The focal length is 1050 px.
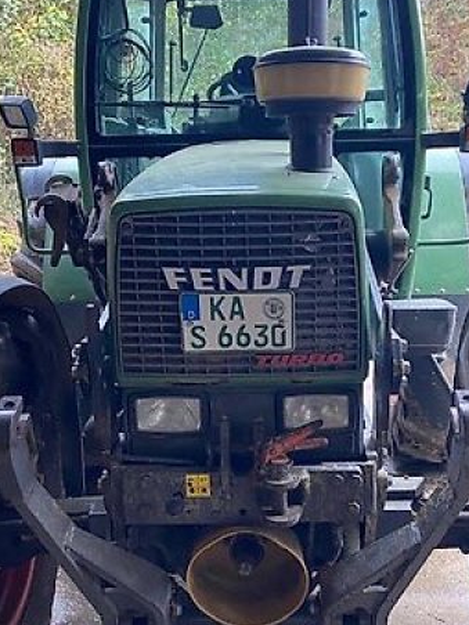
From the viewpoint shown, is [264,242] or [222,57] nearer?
[264,242]

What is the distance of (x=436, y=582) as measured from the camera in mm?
3793

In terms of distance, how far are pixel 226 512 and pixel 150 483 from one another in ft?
0.59

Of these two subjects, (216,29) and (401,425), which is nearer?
(401,425)

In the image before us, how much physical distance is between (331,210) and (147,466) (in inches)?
27.6

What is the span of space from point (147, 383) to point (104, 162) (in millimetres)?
1241

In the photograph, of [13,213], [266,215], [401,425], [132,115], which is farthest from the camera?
[13,213]

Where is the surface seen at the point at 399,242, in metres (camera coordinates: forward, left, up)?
(2.96, -0.46, 0.20)

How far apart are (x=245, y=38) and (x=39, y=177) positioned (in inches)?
64.3

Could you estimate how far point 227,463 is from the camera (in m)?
2.32

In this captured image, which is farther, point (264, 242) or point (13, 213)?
point (13, 213)

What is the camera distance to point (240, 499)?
7.57 ft

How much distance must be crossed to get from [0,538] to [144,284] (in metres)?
0.81

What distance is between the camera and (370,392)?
251 centimetres

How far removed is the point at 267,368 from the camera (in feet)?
7.60

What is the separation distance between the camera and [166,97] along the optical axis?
3.54 meters

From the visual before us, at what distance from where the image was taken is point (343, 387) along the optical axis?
2.37 meters

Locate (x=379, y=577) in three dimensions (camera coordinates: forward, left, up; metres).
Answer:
(2.27, -0.31, -0.57)

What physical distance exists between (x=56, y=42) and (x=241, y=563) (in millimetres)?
10322

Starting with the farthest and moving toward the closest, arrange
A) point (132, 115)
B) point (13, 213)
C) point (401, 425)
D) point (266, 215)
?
point (13, 213) → point (132, 115) → point (401, 425) → point (266, 215)

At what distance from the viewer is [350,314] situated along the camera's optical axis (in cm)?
231

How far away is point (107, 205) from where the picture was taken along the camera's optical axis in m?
3.05

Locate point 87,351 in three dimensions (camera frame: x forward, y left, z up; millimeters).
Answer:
(2515, 349, -94)
